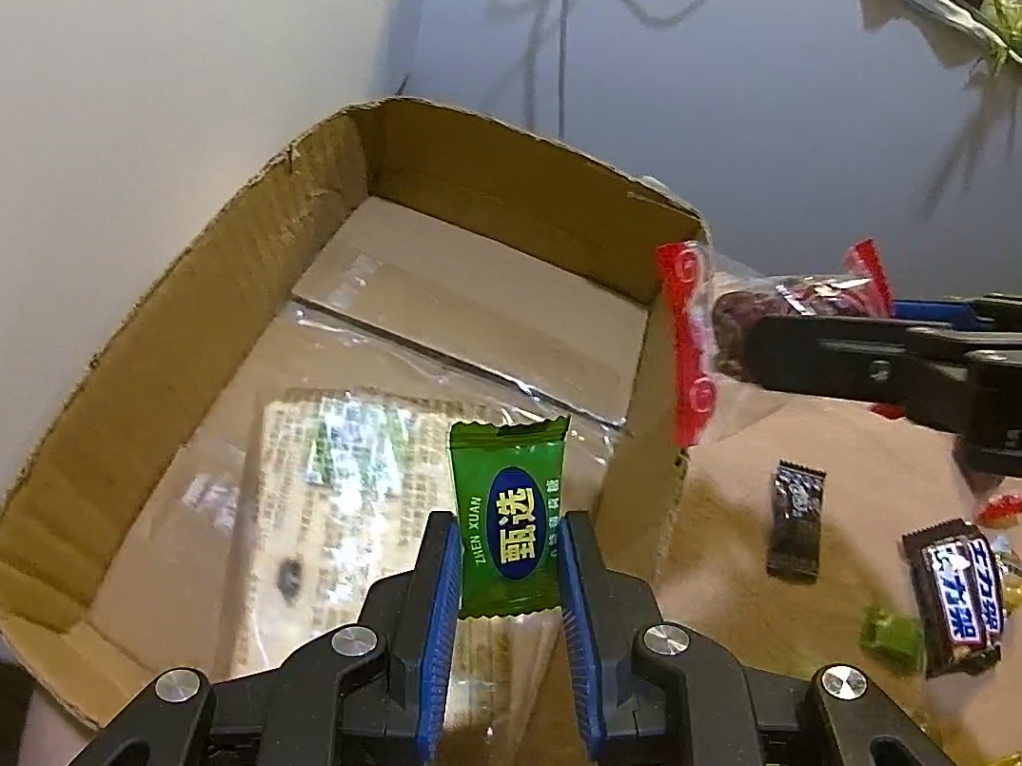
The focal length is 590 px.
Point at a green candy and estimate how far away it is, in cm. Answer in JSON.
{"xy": [512, 532], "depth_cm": 11.4}
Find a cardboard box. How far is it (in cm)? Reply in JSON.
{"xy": [160, 356], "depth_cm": 16.9}
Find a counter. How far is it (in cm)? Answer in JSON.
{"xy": [735, 602], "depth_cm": 20.8}
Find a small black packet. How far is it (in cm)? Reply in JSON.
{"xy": [797, 522], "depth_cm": 22.4}
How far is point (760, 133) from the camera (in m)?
0.614
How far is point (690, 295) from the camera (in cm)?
14.9
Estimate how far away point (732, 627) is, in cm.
20.2
